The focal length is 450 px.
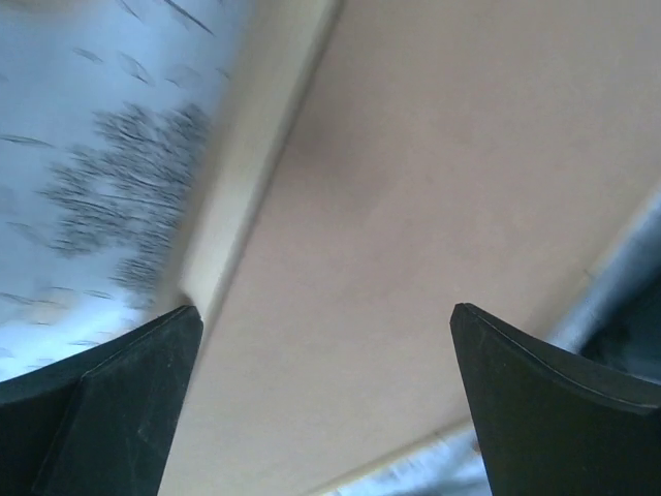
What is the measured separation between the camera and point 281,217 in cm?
17.6

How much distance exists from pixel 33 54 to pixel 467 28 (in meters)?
0.148

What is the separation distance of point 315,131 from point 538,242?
23.8 centimetres

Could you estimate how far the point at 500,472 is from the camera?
0.108 metres

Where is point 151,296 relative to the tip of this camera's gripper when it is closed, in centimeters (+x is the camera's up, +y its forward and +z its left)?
(0.3, 0.8, 6.2)

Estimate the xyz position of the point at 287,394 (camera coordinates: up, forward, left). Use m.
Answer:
(-0.083, 0.252, 0.025)

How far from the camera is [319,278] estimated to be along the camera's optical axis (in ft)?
0.690

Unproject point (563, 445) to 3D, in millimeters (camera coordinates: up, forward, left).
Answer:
(-36, 80, -42)

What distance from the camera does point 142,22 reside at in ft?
0.361

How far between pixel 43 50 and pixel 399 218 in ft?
0.515

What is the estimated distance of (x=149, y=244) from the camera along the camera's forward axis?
14.6 cm

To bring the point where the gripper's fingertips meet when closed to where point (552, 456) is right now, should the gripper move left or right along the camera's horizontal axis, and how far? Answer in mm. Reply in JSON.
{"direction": "right", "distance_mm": 44}

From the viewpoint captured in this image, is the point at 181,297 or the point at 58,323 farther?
the point at 181,297

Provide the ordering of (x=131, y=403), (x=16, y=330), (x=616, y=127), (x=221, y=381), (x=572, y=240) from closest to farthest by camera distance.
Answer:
1. (x=131, y=403)
2. (x=16, y=330)
3. (x=221, y=381)
4. (x=616, y=127)
5. (x=572, y=240)

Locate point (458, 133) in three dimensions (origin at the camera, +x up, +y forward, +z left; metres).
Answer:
(0.054, 0.208, -0.060)

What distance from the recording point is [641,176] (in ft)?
1.241

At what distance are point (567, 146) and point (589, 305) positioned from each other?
0.321 metres

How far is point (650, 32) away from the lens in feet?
0.831

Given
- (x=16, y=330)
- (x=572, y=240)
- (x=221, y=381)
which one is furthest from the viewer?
(x=572, y=240)

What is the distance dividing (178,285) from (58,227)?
0.152 ft

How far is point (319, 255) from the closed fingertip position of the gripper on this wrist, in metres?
0.054

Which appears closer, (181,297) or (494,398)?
(494,398)

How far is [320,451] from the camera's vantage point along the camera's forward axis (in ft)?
1.056

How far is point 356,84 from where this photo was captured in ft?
0.534

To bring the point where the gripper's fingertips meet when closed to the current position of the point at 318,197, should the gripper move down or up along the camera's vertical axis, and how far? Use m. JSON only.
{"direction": "up", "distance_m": 0.041}

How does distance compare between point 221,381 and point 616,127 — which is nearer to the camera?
point 221,381

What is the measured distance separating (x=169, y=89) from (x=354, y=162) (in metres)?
0.081
